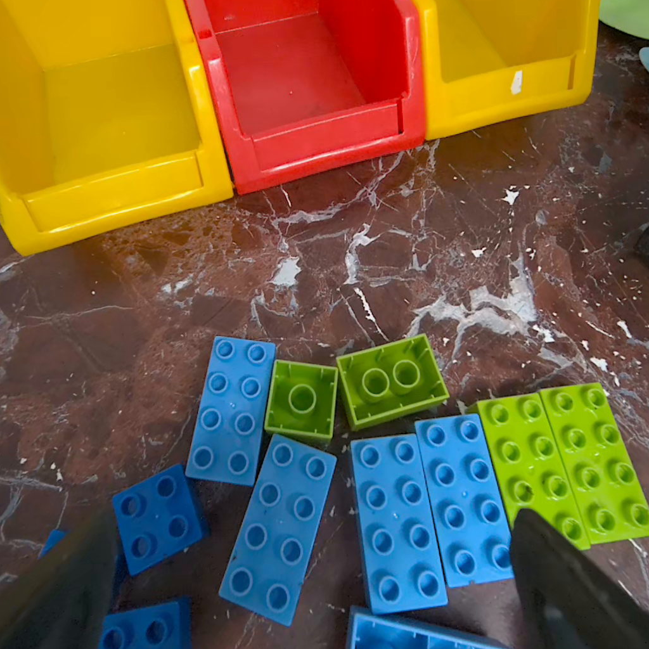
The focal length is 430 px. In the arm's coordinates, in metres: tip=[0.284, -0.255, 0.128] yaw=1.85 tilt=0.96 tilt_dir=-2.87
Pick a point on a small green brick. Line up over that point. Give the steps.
Small green brick: at (526, 462)
Going straight down, the gripper lands at: (305, 539)
Gap right in the image ≈ 0.102 m
Gap up in the image ≈ 0.029 m
Image right, in the arm's axes = (cos(yaw), sin(yaw)) = (cos(1.85), sin(1.85)) = (-0.276, 0.961)
Image up, in the arm's axes = (-sin(yaw), cos(yaw)) = (-0.961, -0.276)
Move = gap right · image right + gap up · image up = 0.102 · (-0.276, 0.961) + 0.029 · (-0.961, -0.276) = (-0.056, 0.090) m
Target = tip + move = (0.284, -0.255) + (-0.056, 0.090) = (0.228, -0.165) m
Length of the move = √((-0.056)² + 0.090²) = 0.106 m
Lined up before moving (within 0.02 m)? 0.106 ≥ 0.02, so no
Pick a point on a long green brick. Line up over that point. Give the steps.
Long green brick: at (615, 510)
Going straight down, the gripper lands at: (305, 539)
Gap right in the image ≈ 0.137 m
Gap up in the image ≈ 0.011 m
Image right, in the arm's axes = (cos(yaw), sin(yaw)) = (cos(1.85), sin(1.85)) = (-0.276, 0.961)
Image up, in the arm's axes = (-sin(yaw), cos(yaw)) = (-0.961, -0.276)
Move = gap right · image right + gap up · image up = 0.137 · (-0.276, 0.961) + 0.011 · (-0.961, -0.276) = (-0.048, 0.129) m
Target = tip + move = (0.284, -0.255) + (-0.048, 0.129) = (0.236, -0.126) m
Length of the move = √((-0.048)² + 0.129²) = 0.138 m
Lined up before moving (within 0.02 m)? 0.138 ≥ 0.02, so no
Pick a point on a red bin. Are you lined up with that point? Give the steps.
Red bin: at (298, 6)
Going straight down, the gripper lands at: (305, 539)
Gap right in the image ≈ -0.007 m
Gap up in the image ≈ 0.354 m
Image right, in the arm's axes = (cos(yaw), sin(yaw)) = (cos(1.85), sin(1.85)) = (-0.276, 0.961)
Image up, in the arm's axes = (-sin(yaw), cos(yaw)) = (-0.961, -0.276)
Move = gap right · image right + gap up · image up = -0.007 · (-0.276, 0.961) + 0.354 · (-0.961, -0.276) = (-0.338, -0.104) m
Target = tip + move = (0.284, -0.255) + (-0.338, -0.104) = (-0.054, -0.359) m
Length of the move = √((-0.338)² + (-0.104)²) = 0.354 m
Lined up (within 0.02 m)? 0.354 ≥ 0.02, so no
